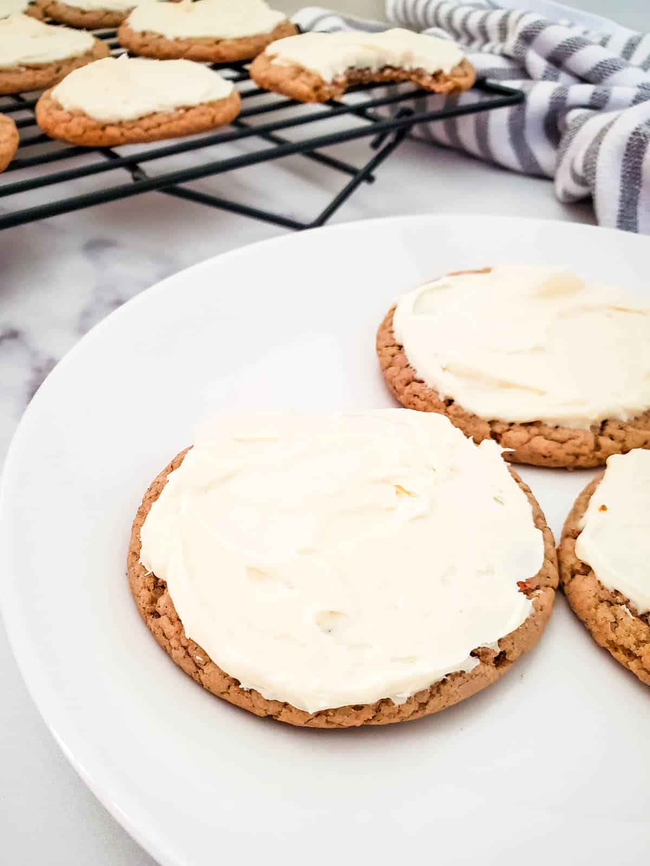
How wide do my fingers need to spread to hold the frosted cookie at 342,565 (cm)?
7.9 centimetres

I'm about to grab the round cookie at 342,715. How wide is it (cm)?
7.0 centimetres

Which is more close to camera, the blurred background cookie at 359,63 or the round cookie at 342,715?
The round cookie

What length does the blurred background cookie at 359,63 have (cm)?
6.5 centimetres

How far into the scene is the frosted cookie at 342,565, counting from the camera (cm)?
22.4 centimetres

